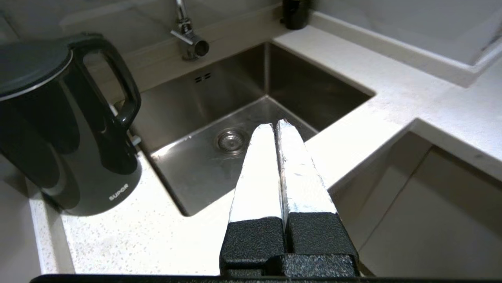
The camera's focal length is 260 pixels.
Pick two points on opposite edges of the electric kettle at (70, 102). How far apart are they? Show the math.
Physical size ≈ 26.1 cm
Opposite edges: (70, 36), (70, 215)
Apparent size = 215 - 36 = 179 px
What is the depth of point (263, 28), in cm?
84.4
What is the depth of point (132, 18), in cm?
61.9
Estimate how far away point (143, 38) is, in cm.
66.4
